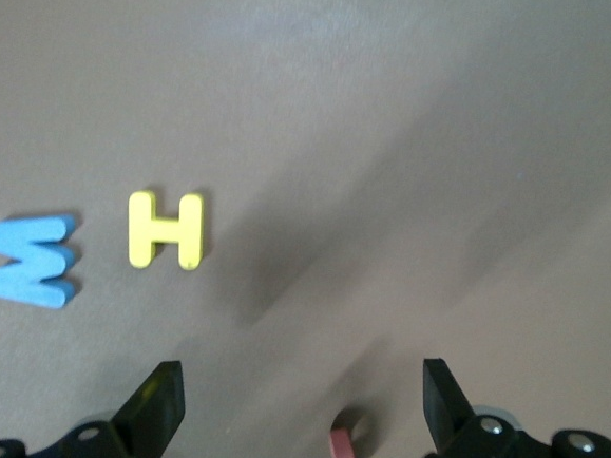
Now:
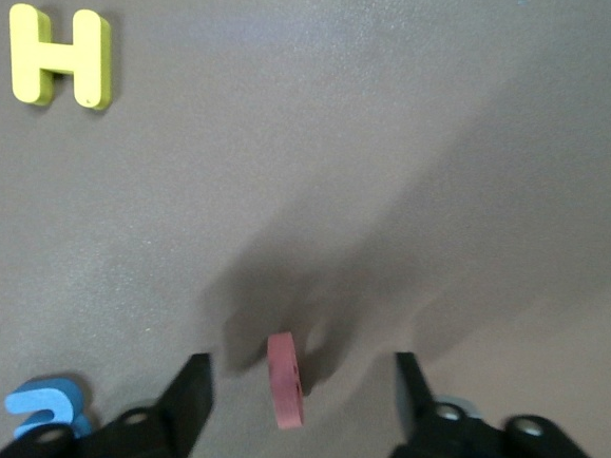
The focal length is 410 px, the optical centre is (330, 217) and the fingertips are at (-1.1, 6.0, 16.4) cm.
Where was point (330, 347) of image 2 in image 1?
[373, 432]
